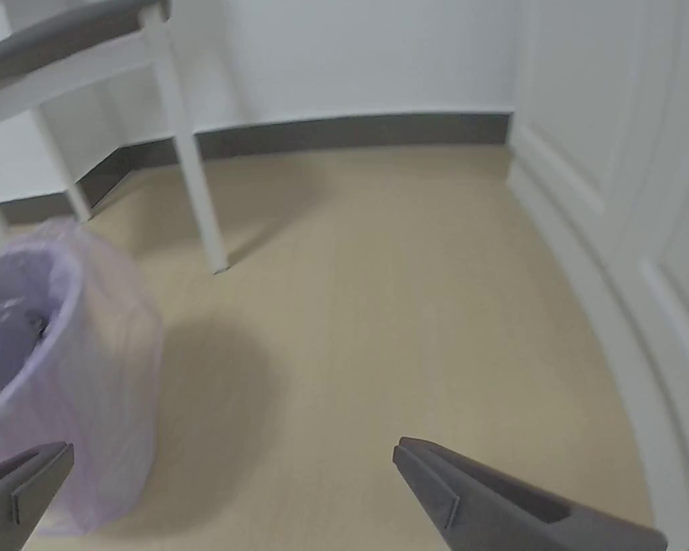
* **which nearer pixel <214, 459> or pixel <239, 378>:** pixel <214, 459>
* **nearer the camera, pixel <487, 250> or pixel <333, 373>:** pixel <333, 373>
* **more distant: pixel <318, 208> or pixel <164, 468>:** pixel <318, 208>
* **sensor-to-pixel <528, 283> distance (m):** 0.55
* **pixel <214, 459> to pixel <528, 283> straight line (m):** 0.51
